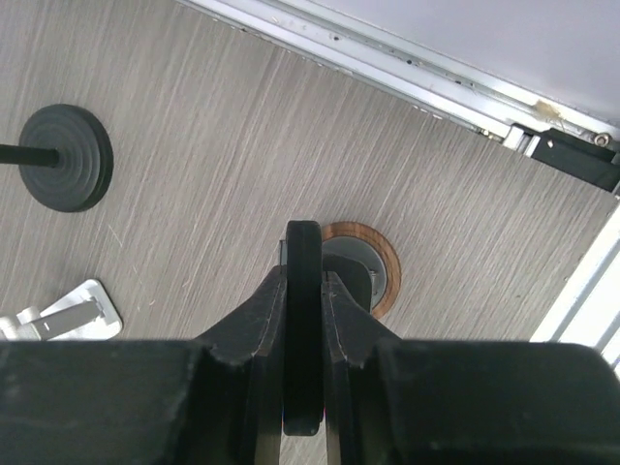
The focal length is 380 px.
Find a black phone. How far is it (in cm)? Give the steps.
Pixel: (303, 329)
Edge pixels: (303, 221), (303, 435)
Apparent size = 435 - 221 = 214 px
True size ≈ 6.8 cm
Depth = focal length × true size / apparent size = 380 × 6.8 / 214 = 12.1 cm
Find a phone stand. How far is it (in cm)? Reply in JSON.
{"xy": [390, 266], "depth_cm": 31.4}
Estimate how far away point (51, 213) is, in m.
0.416
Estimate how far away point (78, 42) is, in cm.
38.5
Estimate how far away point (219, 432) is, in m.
0.048
